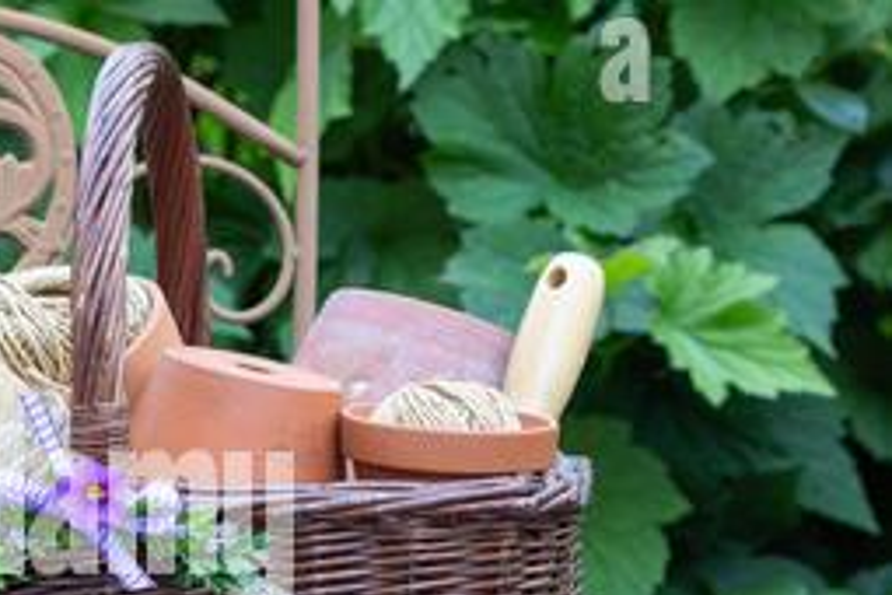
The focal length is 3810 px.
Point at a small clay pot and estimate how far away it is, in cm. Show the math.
Position in the image: (446, 446)
Opposite edges: (344, 446), (557, 449)
Span in pixels = sqrt((557 - 344)^2 + (449 - 446)^2) = 213 px
Actual span ≈ 8.9 cm
Distance = focal length * actual span / span in pixels = 3810 * 8.9 / 213 = 159.2 cm
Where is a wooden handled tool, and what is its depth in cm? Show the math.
Position in the image: (554, 334)
Opposite edges: (529, 411), (582, 257)
Span in pixels = sqrt((582 - 529)^2 + (411 - 257)^2) = 163 px
Actual span ≈ 7.2 cm
Distance = focal length * actual span / span in pixels = 3810 * 7.2 / 163 = 168.3 cm
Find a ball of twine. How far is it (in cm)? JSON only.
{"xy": [33, 323], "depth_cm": 167.2}
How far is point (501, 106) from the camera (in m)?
2.11
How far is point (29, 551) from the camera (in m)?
1.54
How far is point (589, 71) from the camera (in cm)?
208.1
